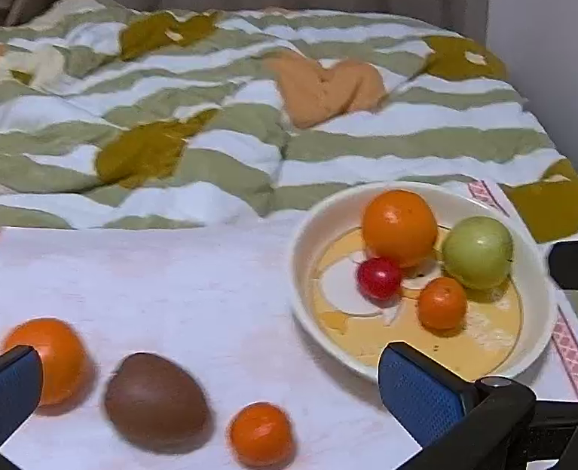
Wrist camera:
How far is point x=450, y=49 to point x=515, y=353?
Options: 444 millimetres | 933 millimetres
933 millimetres
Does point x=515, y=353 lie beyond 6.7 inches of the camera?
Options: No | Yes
Yes
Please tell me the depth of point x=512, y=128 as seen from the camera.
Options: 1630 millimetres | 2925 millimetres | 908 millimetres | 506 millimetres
908 millimetres
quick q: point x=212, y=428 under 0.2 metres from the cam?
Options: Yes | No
No
